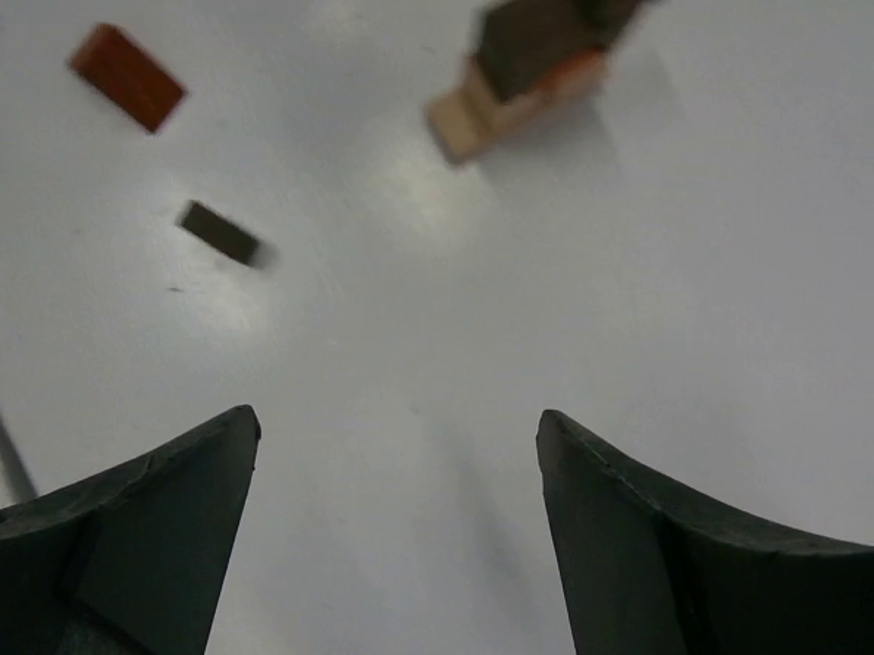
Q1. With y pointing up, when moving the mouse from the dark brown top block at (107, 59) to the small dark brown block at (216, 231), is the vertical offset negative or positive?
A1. negative

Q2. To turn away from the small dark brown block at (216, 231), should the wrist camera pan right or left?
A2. right

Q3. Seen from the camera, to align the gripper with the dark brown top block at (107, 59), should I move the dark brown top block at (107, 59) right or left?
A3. right

